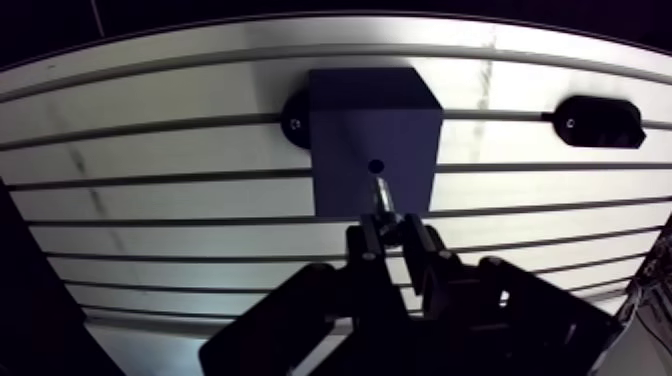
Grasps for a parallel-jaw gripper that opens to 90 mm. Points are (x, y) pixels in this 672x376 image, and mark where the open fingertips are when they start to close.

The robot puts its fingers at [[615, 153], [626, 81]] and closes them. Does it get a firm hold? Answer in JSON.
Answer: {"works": true}

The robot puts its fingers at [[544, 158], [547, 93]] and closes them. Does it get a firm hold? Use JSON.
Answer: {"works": false, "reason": "misses"}

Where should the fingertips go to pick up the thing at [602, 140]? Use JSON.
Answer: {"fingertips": [[602, 149], [612, 87]]}

